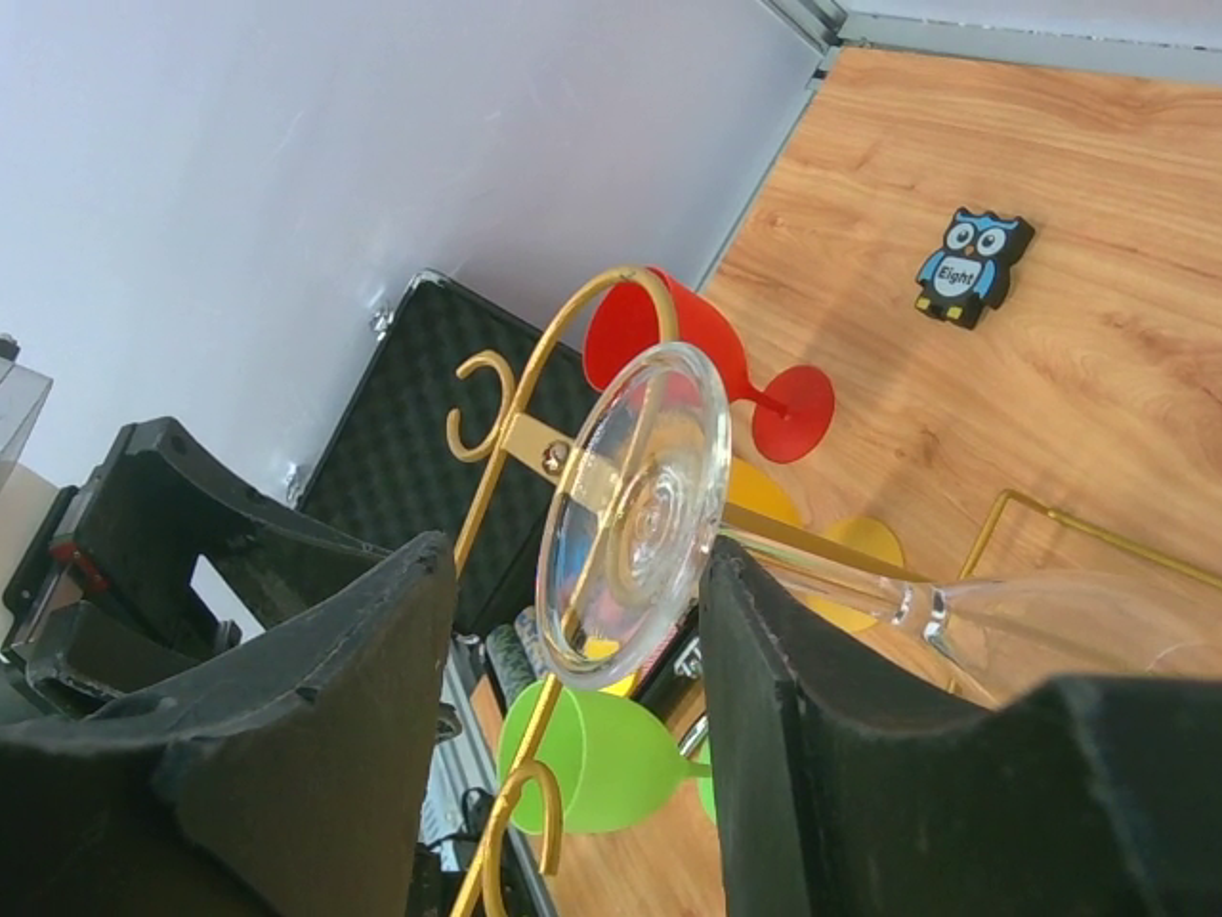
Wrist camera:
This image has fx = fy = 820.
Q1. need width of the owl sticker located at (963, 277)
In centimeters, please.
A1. Approximately 5cm.

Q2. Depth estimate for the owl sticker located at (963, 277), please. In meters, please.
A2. 0.50m from the camera.

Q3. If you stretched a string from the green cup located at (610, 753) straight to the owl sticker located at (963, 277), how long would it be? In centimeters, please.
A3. Around 35cm, point to point.

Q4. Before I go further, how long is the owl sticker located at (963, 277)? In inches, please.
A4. I'd guess 3in.

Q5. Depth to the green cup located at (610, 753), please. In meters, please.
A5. The camera is 0.44m from the green cup located at (610, 753).

